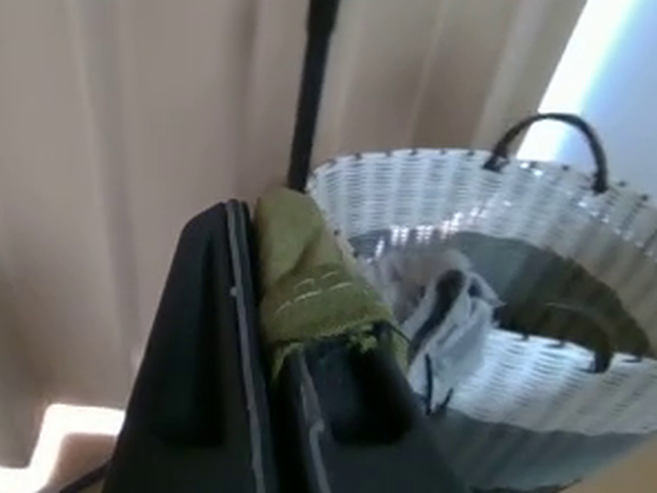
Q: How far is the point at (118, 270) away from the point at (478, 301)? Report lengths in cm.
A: About 44.7 centimetres
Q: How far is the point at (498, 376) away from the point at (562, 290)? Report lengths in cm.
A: About 34.5 centimetres
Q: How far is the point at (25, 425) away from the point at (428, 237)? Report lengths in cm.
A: About 65.4 centimetres
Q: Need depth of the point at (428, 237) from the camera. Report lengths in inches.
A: About 43.5 inches
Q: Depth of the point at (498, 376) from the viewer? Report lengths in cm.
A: About 82.8 centimetres
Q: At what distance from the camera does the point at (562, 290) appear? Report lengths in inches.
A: About 44.4 inches
